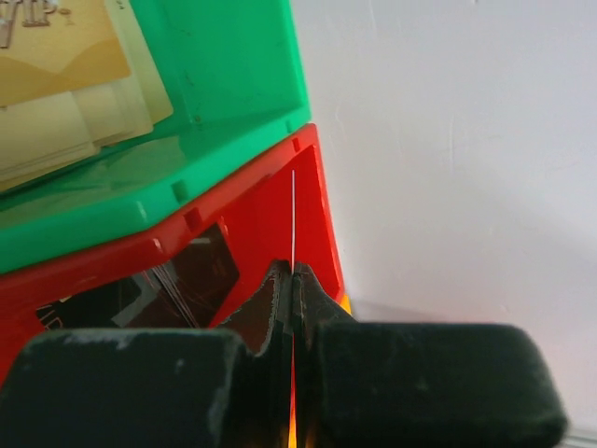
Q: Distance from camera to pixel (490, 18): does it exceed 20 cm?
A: yes
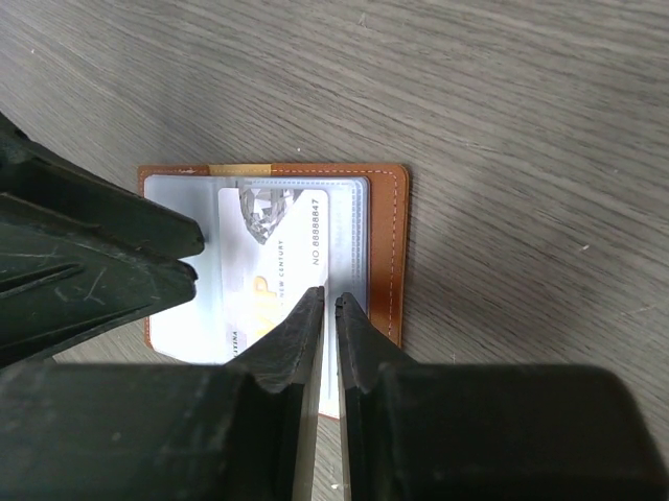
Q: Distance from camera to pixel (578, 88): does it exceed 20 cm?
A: no
